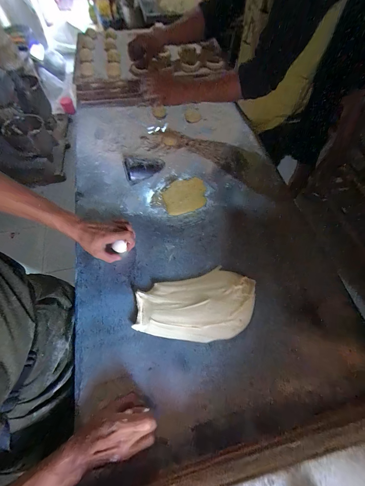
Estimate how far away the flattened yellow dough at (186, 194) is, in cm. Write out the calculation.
Endpoints: (161, 198), (206, 198)
Actual span ≈ 13.3 cm
Apparent span = 206 - 161 = 45 px
Focal length ≈ 210 px
Distance = focal length · actual span / apparent span = 210 · 13.3 / 45 = 62.1 cm
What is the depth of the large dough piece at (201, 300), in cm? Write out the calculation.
Endpoints: (135, 294), (255, 305)
Actual span ≈ 26.5 cm
Apparent span = √((255 - 135)² + (305 - 294)²) = 121 px
Distance = focal length · actual span / apparent span = 210 · 26.5 / 121 = 46.0 cm
